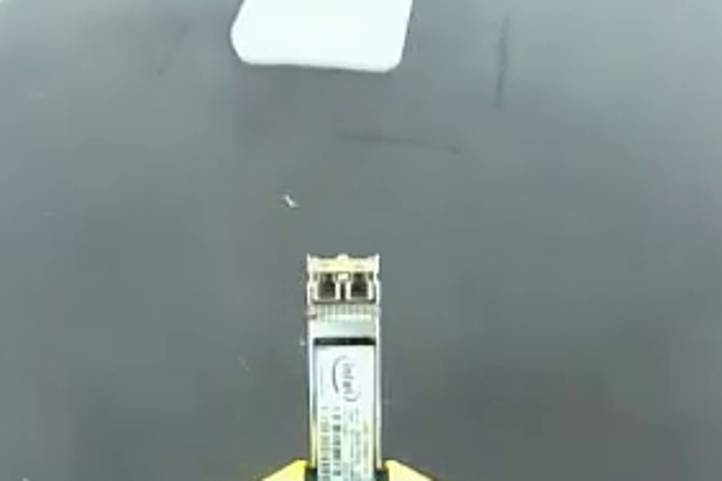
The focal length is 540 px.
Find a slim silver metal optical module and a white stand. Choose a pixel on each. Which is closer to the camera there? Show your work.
Slim silver metal optical module: pixel (346, 374), depth ≈ 10.6 cm
White stand: pixel (328, 11), depth ≈ 24.1 cm
Compare the depths: 10.6 < 24.1
Closer: slim silver metal optical module
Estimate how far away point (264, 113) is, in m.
0.229
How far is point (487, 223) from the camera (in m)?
0.200
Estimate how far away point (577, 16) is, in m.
0.232
